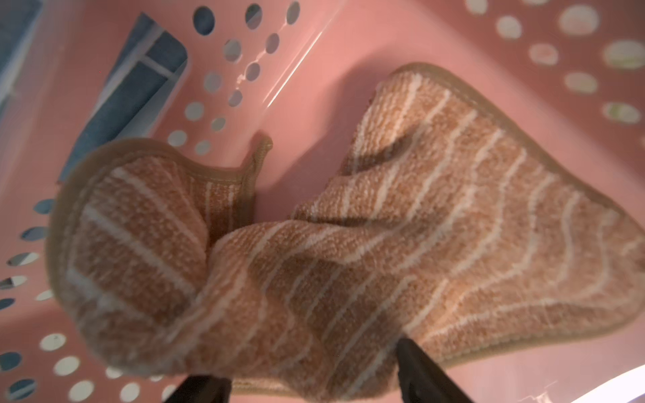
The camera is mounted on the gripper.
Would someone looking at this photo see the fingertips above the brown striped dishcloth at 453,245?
no
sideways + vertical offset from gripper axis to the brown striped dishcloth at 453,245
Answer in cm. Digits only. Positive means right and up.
[+5.0, +4.0]
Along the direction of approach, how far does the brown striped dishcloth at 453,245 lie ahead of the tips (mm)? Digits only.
6
